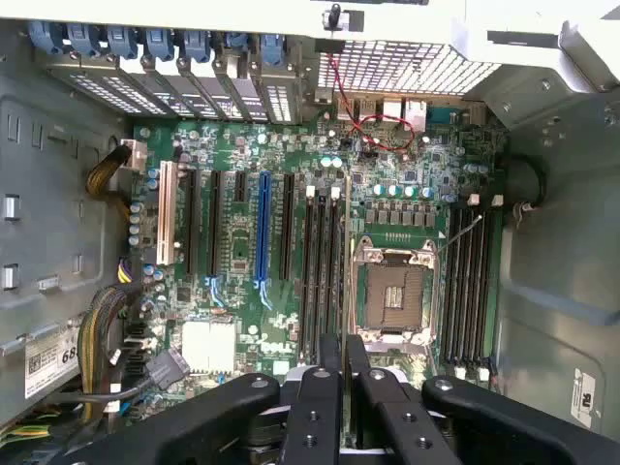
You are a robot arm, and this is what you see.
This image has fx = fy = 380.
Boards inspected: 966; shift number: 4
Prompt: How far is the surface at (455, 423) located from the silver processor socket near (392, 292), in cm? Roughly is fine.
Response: 23

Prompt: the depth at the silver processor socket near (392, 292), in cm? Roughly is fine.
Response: 33

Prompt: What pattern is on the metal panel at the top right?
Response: It has a grid of small holes.

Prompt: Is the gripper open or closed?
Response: Closed, or nearly so

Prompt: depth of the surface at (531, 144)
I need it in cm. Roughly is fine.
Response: 29

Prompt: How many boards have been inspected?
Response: 966 boards have been inspected.

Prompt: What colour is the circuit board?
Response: Green

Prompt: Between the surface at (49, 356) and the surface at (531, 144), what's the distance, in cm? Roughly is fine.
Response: 38

